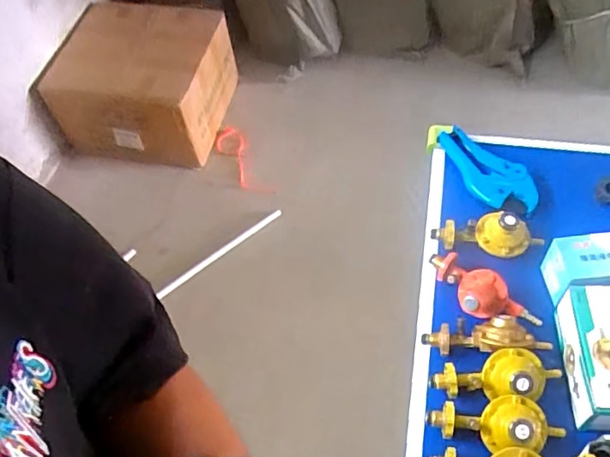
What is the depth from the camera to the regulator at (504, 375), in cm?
73.5
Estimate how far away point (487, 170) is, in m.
0.93
